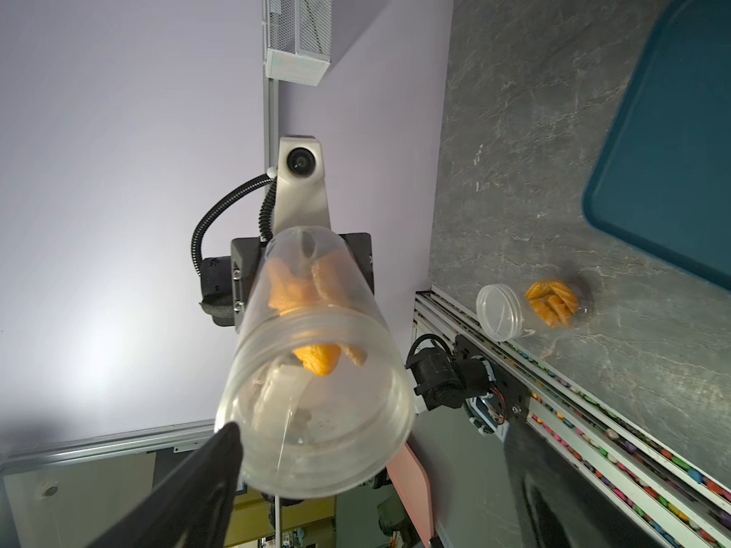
depth from camera for point 95,81
I need it in mm. Number only.
Answer:
553
Give the depth of point 548,407 relative to the camera. I need it in mm. Number only.
Answer:
448
Compute the depth of point 11,395 in camera coordinates. I need it in mm. Number only.
Answer:
628
